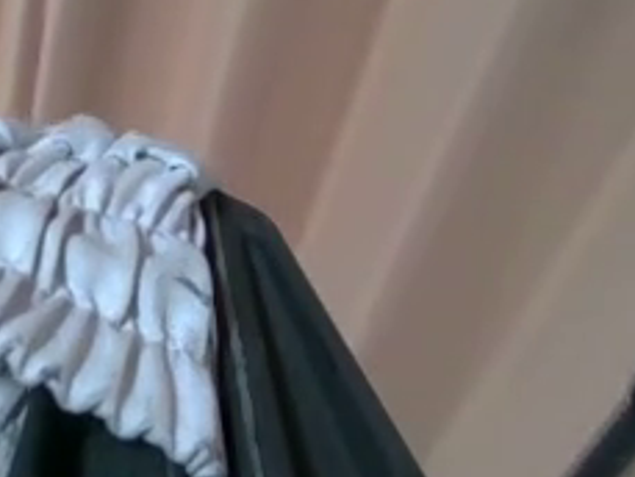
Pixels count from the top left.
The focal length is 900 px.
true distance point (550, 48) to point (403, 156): 0.123 m
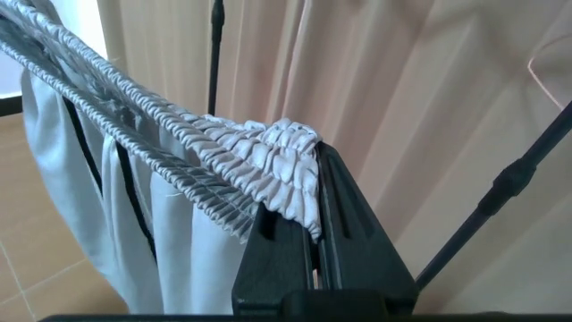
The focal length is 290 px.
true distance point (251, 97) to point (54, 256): 0.898 m
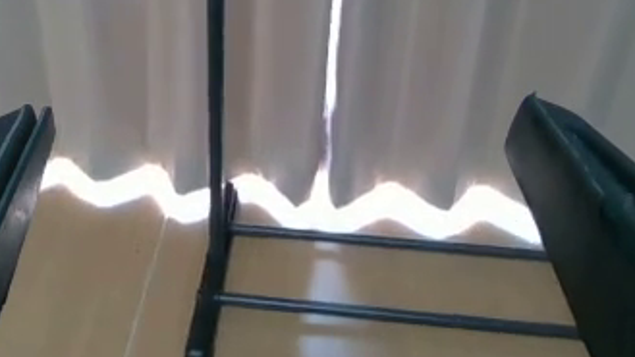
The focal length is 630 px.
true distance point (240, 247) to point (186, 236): 0.102 m
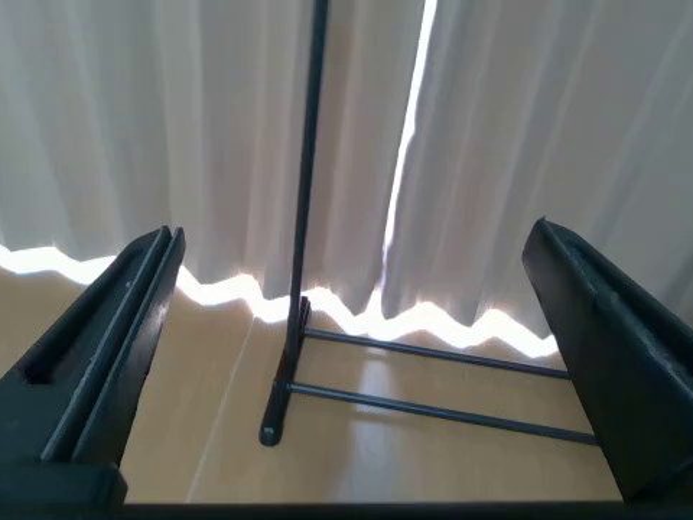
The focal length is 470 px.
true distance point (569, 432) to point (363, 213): 0.611 m
